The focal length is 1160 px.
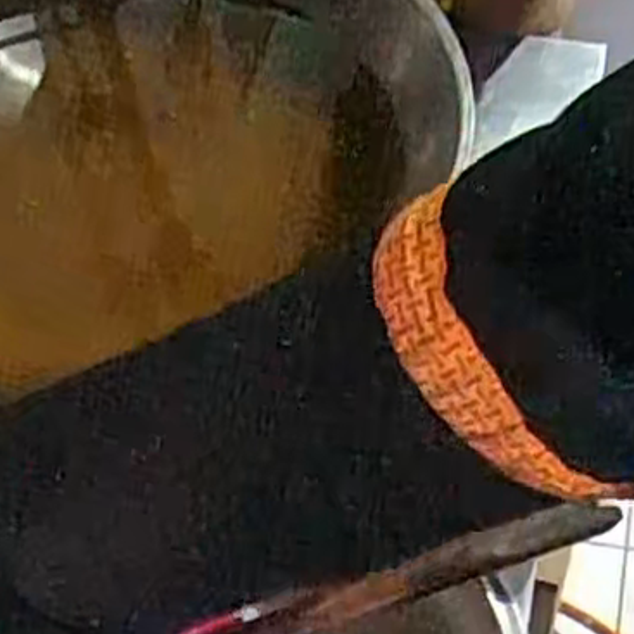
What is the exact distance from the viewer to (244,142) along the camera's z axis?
0.984m

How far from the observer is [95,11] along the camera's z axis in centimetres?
90.0

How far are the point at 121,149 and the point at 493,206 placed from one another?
2.441 ft

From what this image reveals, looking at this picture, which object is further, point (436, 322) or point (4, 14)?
point (4, 14)

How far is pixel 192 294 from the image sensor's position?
3.624 feet

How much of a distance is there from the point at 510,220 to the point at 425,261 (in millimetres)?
24

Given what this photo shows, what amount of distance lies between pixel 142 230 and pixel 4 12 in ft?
0.747

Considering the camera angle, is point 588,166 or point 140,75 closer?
point 588,166

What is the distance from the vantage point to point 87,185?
102.0 cm

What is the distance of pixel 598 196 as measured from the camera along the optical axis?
0.915 feet

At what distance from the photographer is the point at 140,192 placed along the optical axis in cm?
102.6

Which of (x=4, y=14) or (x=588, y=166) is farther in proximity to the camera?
(x=4, y=14)

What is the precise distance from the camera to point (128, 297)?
3.574 ft

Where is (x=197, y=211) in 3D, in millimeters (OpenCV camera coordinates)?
(-104, -91, 1045)

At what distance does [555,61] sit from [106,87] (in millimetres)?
398

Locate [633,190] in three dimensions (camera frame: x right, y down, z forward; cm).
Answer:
(7.5, -3.0, 27.7)

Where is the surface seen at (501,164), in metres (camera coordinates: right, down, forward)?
(0.046, -0.037, 0.289)

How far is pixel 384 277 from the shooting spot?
0.288 meters

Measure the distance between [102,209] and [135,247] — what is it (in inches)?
1.83

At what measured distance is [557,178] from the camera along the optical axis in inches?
11.14

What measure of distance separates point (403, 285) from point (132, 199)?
30.27 inches
